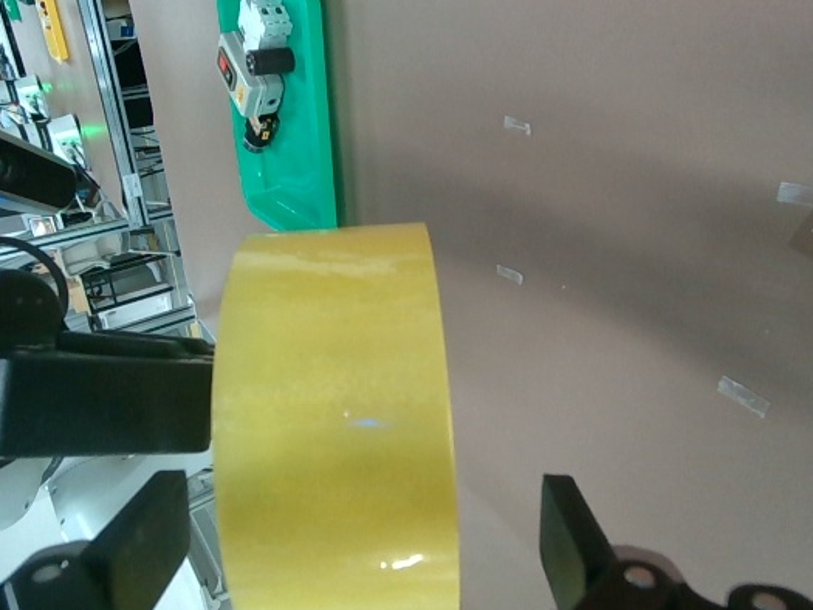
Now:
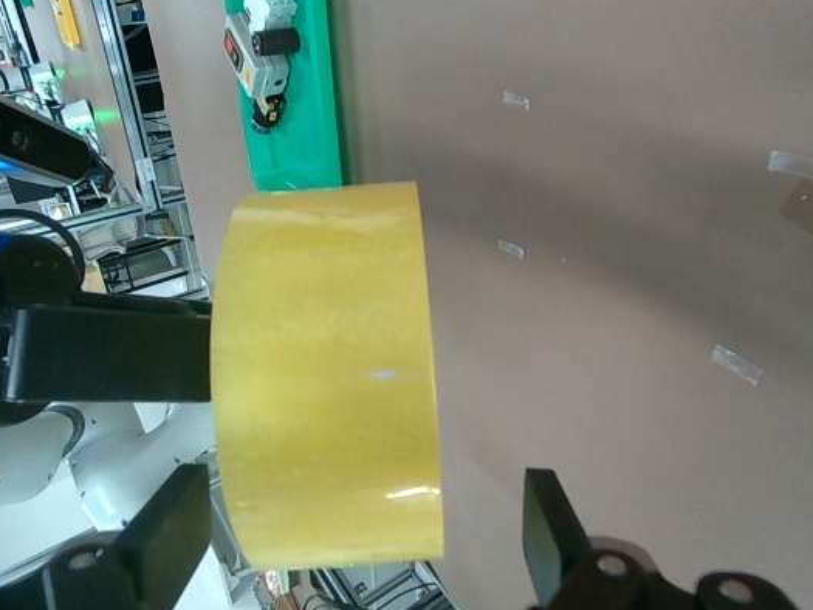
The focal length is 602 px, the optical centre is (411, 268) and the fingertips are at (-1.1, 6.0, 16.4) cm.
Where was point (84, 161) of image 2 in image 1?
[69, 188]
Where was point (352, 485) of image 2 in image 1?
[362, 555]
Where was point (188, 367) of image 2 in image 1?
[182, 417]
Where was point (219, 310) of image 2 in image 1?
[220, 368]
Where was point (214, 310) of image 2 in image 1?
[216, 368]
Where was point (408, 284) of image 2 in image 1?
[423, 338]
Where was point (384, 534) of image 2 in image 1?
[396, 604]
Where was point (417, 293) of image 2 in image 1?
[433, 349]
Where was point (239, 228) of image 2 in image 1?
[242, 276]
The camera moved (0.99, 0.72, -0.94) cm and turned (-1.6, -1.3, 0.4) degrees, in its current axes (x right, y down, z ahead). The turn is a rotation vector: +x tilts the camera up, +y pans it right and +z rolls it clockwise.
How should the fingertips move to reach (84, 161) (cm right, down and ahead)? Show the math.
Same point in image 1: (69, 188)
Lens distortion: small
Corrected for the turn = (69, 188) rotated by (1.6, 1.3, -0.4) degrees = (85, 174)
Shift in y = 174 - 161 = 13 px
Pixels from centre = 174 - 268 = -94 px
Depth = (focal length * move down - pixels from centre * move ahead) / shift = (602 * 0.72 - (-94) * (-0.94)) / 13 = (433.44 - 88.36) / 13 = 345.08 / 13 = 26.5 cm
Right of the camera: about -14.6 cm
Down from the camera: about -4.8 cm
Offset = (right, down, depth) - fingertips = (-14.6, -4.8, 26.5) - (-1.1, 6.0, 16.4) = (-13.5, -10.8, 10.1) cm
Would closing now pinch that exact spot? no
